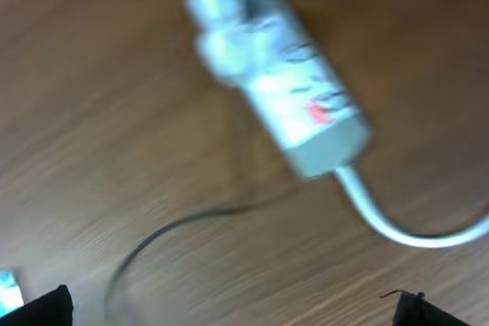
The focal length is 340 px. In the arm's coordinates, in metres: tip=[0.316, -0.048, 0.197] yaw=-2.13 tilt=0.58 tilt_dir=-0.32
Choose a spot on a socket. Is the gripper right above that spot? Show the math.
Socket: pixel (283, 77)
Going straight down, the gripper lands at: (269, 256)
Gap right in the picture ~ 0.015 m
Gap up in the picture ~ 0.156 m
Picture right, in the arm's axes = (cos(yaw), sin(yaw)) = (cos(-2.13), sin(-2.13)) = (-0.531, -0.848)
Picture up, in the arm's axes = (-sin(yaw), cos(yaw)) = (0.848, -0.531)
Move = gap right * picture right + gap up * picture up = 0.015 * (-0.531, -0.848) + 0.156 * (0.848, -0.531) = (0.124, -0.096) m
Goal = tip + move = (0.316, -0.048) + (0.124, -0.096) = (0.440, -0.144) m
Distance to move = sqrt(0.124**2 + (-0.096)**2) = 0.157 m
Lined up (within 0.02 m)? 0.157 >= 0.02, so no
